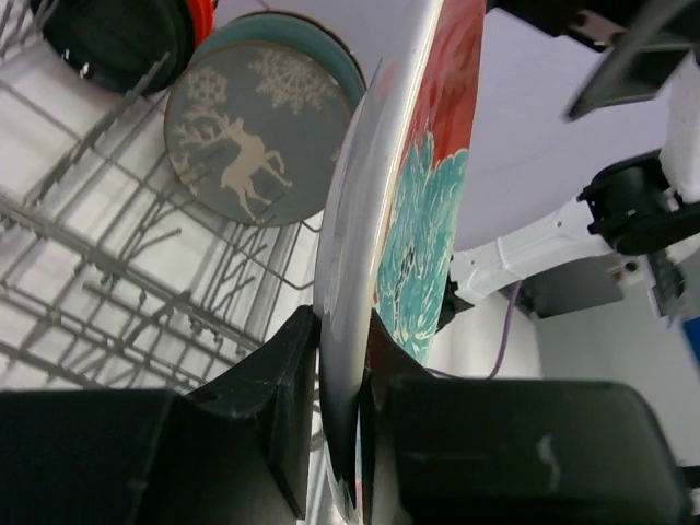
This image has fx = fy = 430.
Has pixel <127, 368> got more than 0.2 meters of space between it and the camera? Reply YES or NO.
YES
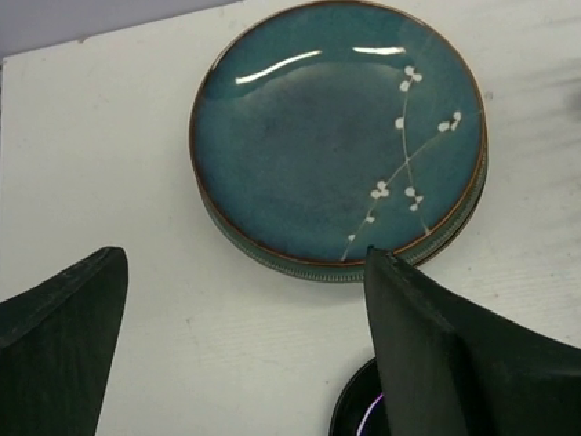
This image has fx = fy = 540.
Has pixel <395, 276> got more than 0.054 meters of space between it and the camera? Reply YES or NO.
YES
